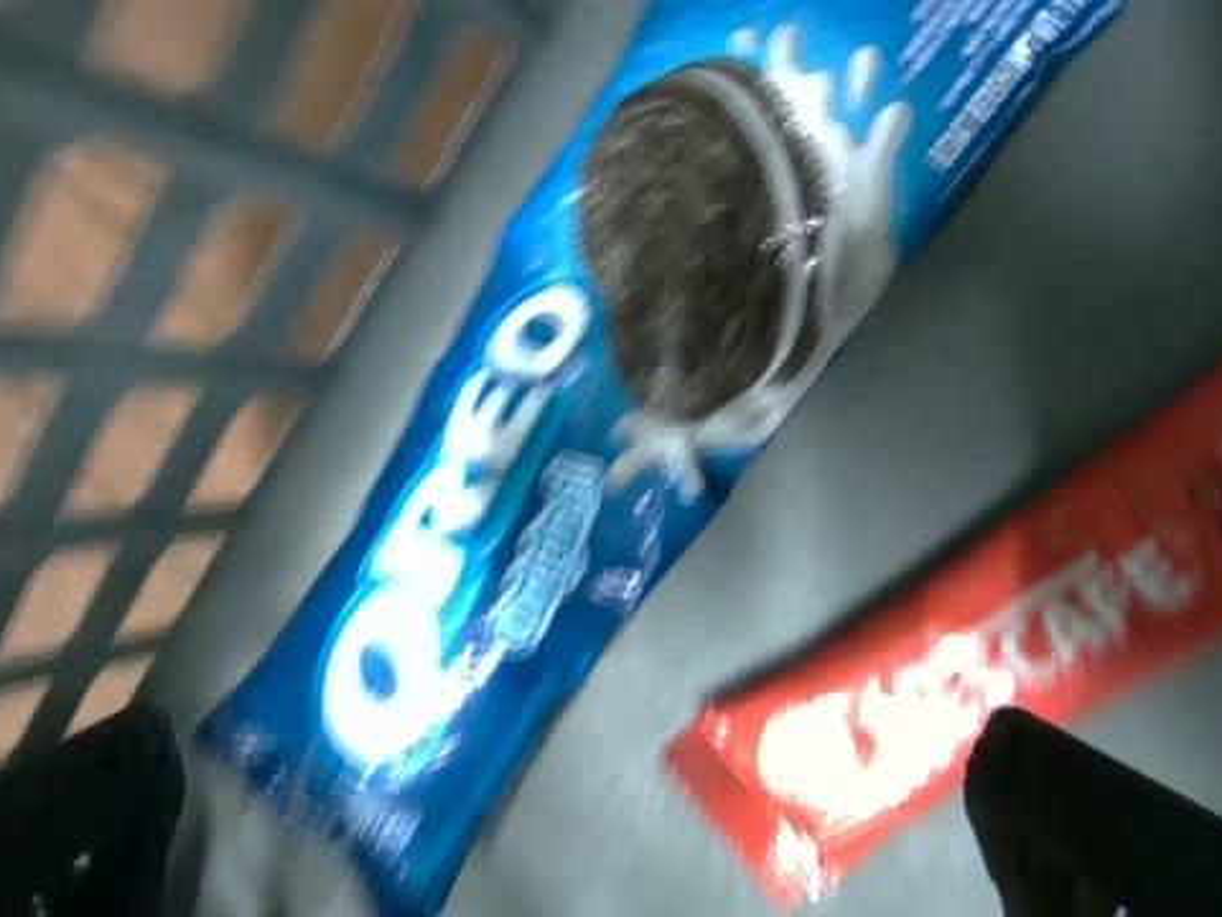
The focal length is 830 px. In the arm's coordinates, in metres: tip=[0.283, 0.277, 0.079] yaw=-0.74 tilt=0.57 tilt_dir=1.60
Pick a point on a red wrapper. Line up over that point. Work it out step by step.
Red wrapper: at (1210, 523)
Going straight down, the gripper lands at: (686, 637)
Offset right in the picture ≈ 0.071 m
Offset up in the picture ≈ 0.026 m
Picture right, in the arm's axes = (cos(yaw), sin(yaw)) = (cos(-0.74), sin(-0.74)) = (0.738, -0.674)
Picture up, in the arm's axes = (-sin(yaw), cos(yaw)) = (0.674, 0.738)
Move = offset right * picture right + offset up * picture up = 0.071 * (0.738, -0.674) + 0.026 * (0.674, 0.738) = (0.070, -0.029) m
New position = tip + move = (0.283, 0.277) + (0.070, -0.029) = (0.353, 0.248) m
Length of the move = sqrt(0.070^2 + (-0.029)^2) = 0.076 m
Lined up before the move (within 0.02 m)? 0.076 >= 0.02, so no
